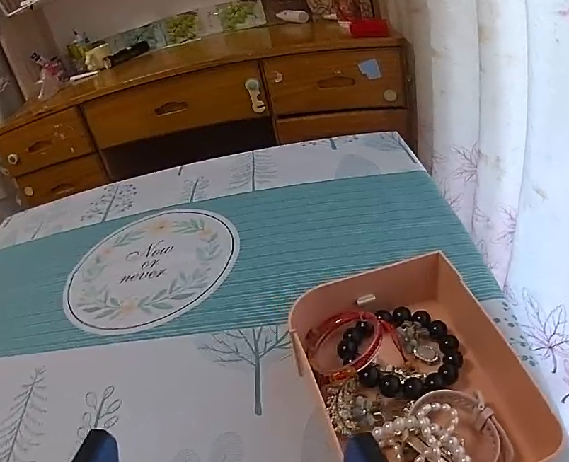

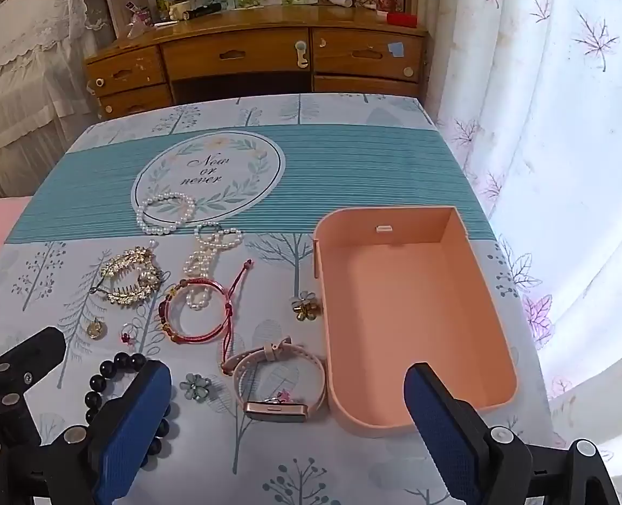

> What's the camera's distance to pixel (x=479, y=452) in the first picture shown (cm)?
22.9 cm.
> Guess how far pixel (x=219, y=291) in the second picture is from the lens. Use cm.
28.4 cm.
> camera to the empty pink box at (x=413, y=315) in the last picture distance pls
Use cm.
26.5 cm.
